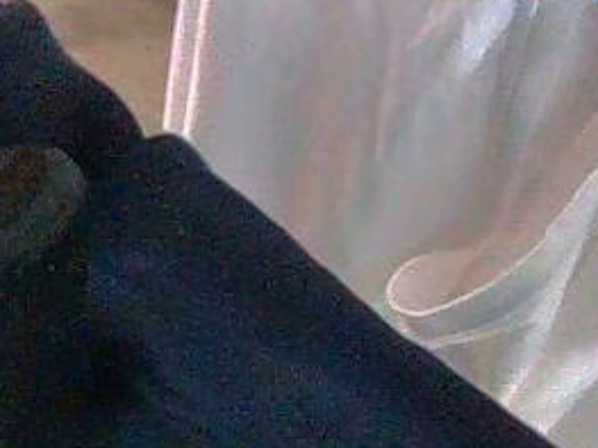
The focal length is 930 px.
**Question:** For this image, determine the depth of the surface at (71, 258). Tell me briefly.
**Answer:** Somewhere near 93 mm.

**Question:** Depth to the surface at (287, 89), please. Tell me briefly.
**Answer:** Maybe 366 mm.

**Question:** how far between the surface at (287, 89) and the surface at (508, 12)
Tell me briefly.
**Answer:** Around 99 mm.

